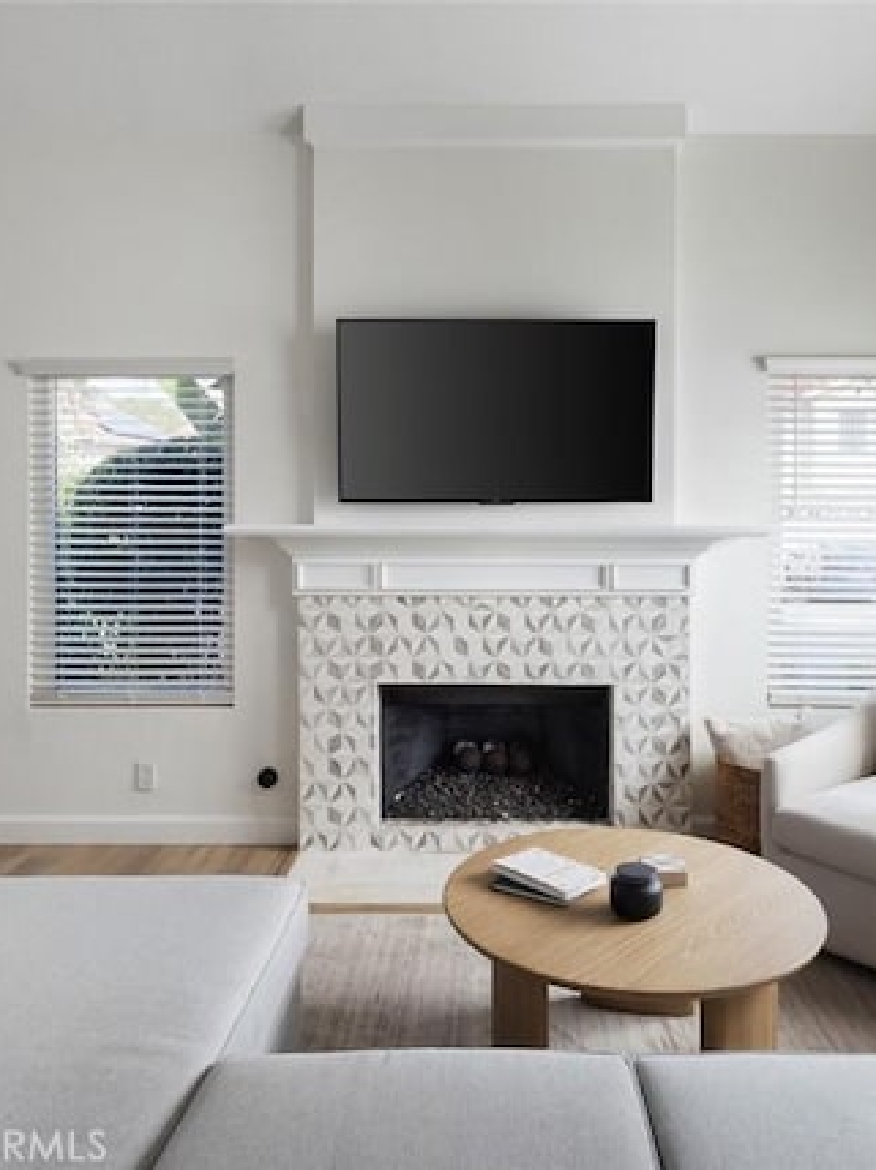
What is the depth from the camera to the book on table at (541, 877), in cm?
188.0
